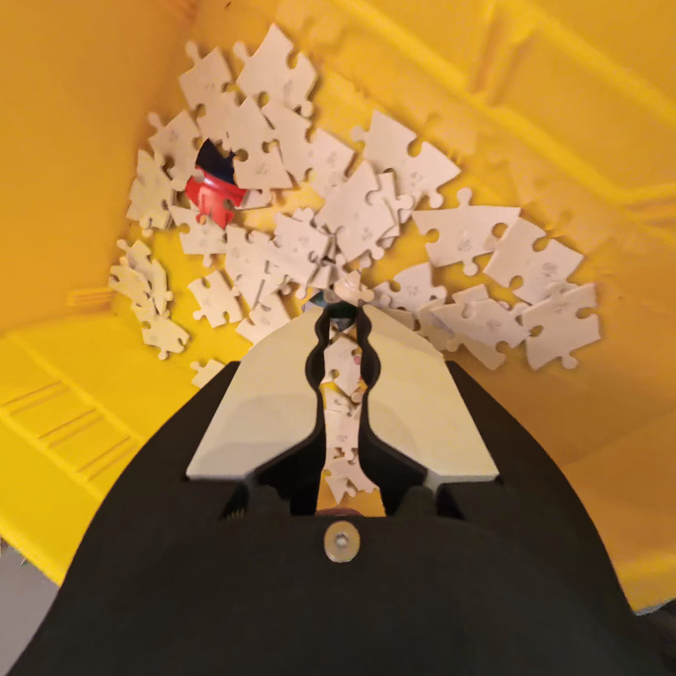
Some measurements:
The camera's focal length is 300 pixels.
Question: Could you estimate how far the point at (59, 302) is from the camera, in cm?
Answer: ~17.2 cm

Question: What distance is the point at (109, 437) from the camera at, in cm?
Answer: ~15.2 cm

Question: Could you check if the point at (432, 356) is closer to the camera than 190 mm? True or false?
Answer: True

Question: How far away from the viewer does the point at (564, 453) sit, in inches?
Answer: ~5.5 in

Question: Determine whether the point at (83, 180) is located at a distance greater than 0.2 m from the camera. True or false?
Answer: False

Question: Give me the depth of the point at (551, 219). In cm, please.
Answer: ~10.2 cm

